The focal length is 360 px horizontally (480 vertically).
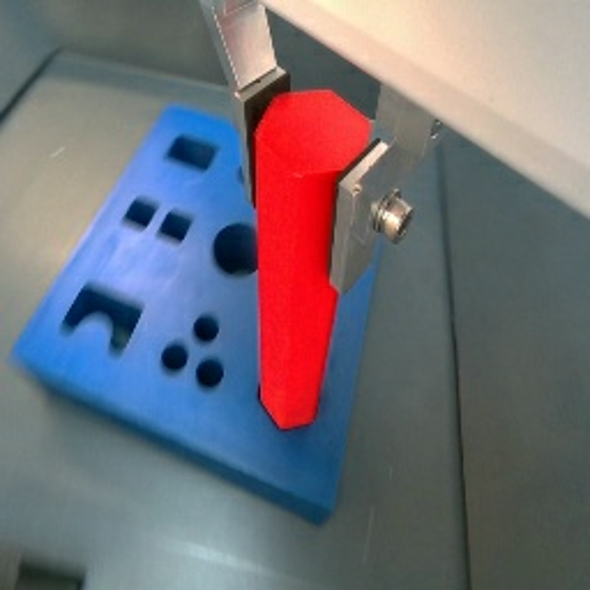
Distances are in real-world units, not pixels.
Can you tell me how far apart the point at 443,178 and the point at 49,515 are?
0.432 meters

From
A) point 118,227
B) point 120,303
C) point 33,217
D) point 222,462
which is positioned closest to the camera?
point 222,462

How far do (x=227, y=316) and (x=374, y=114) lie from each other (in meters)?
0.298

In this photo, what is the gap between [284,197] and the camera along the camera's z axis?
12.0cm

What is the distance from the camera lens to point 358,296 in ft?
0.911

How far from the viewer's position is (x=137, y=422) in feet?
0.766

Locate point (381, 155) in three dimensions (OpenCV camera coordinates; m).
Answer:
(0.028, -0.032, 0.109)

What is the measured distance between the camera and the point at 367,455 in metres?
0.276

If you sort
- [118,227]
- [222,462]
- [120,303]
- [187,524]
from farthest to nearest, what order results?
[118,227] → [120,303] → [187,524] → [222,462]

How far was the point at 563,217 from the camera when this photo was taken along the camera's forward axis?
0.284 m

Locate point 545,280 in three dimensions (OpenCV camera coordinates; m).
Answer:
(0.199, -0.009, 0.277)

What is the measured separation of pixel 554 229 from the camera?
28.7 cm

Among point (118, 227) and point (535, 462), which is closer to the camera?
point (535, 462)

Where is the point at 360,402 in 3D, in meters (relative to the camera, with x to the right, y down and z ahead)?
(0.059, 0.066, 0.294)

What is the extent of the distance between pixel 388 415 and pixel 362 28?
0.250 m

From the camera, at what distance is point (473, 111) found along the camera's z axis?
0.070 m

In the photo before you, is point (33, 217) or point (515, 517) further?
point (33, 217)

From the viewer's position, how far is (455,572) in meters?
0.245

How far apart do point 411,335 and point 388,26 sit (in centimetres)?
27.2

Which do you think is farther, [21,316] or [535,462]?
[21,316]

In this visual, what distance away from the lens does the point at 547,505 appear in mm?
222

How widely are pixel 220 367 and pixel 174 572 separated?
105 millimetres

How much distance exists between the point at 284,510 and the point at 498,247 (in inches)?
9.78
